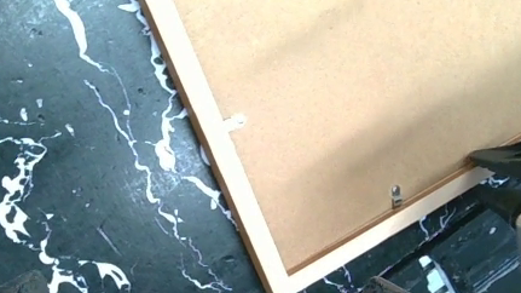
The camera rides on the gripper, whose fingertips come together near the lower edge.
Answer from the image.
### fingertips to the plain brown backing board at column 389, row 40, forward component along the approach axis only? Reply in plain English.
0.254 m.

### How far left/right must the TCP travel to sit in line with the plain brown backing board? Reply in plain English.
Just about 0.129 m right.

